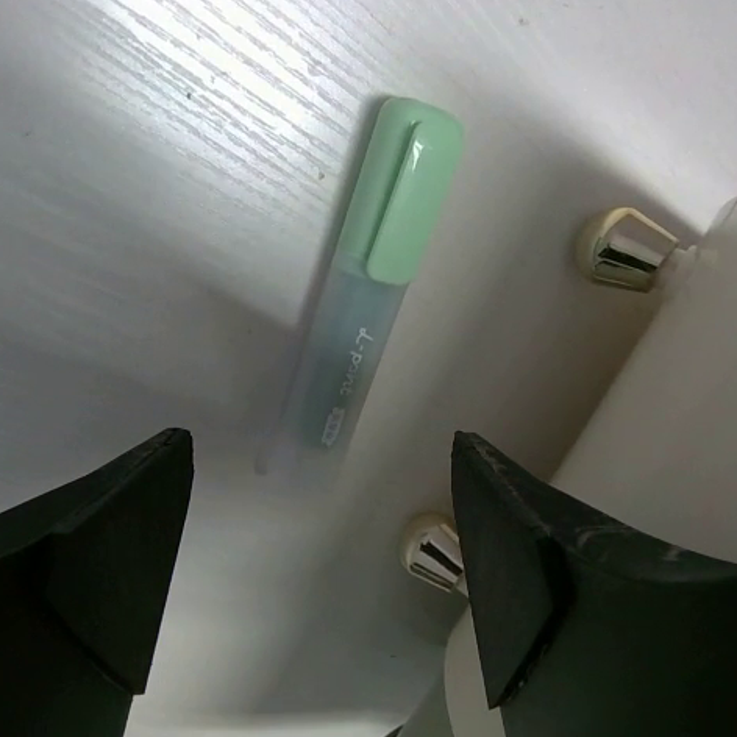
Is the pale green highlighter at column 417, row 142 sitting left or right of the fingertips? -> right
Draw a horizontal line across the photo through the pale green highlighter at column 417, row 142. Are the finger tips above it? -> no
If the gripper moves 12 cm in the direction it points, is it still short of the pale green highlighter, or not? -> no
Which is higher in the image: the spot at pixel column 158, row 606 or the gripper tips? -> the gripper tips
